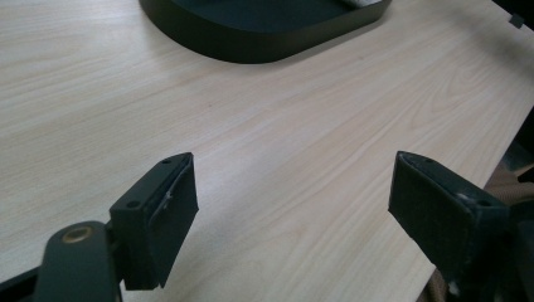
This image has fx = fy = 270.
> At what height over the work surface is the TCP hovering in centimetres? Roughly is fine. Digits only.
5
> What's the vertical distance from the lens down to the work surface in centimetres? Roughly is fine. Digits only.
14
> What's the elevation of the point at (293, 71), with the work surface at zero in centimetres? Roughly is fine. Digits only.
0
